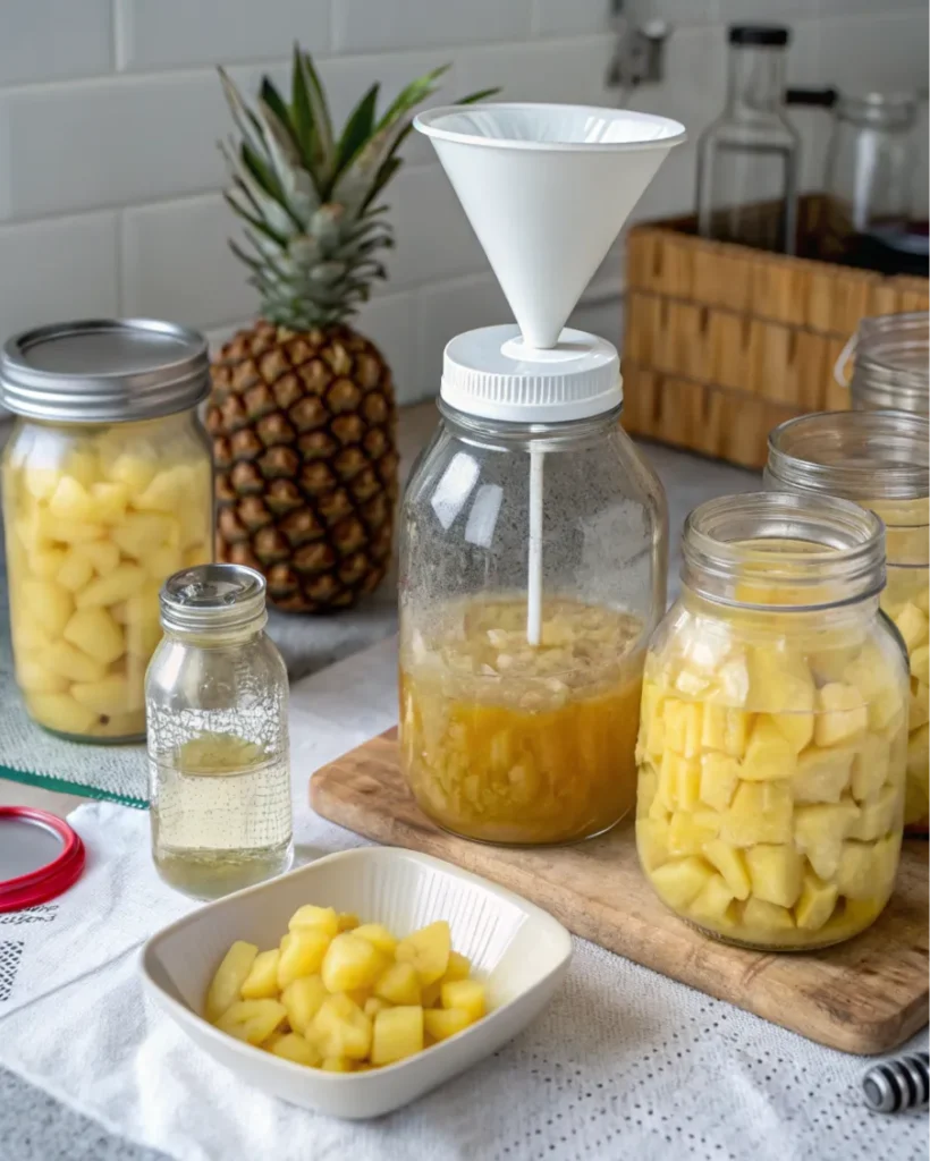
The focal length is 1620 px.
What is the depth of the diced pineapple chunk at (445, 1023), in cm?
78.8
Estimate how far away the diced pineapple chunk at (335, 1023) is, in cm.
76.0
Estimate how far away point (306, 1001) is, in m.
0.777
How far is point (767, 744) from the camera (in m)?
0.816
